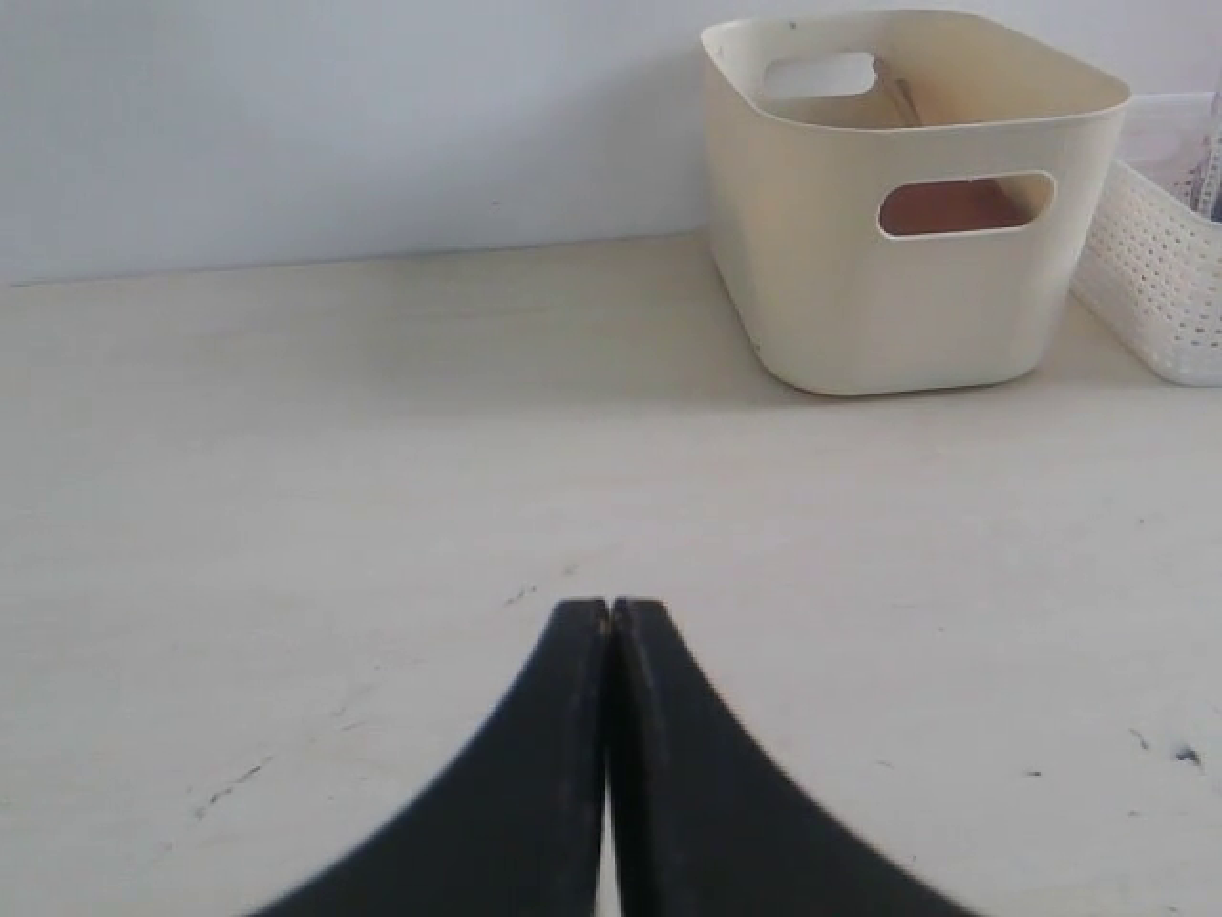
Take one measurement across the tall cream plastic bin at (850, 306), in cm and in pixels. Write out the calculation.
Real size ~ 21.6 cm
Edges: (711, 209), (1098, 195)
Size in pixels = sqrt((1098 - 711)**2 + (209 - 195)**2) = 387 px
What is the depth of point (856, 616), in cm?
36.2
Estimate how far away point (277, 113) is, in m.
0.61
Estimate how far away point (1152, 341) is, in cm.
50.1
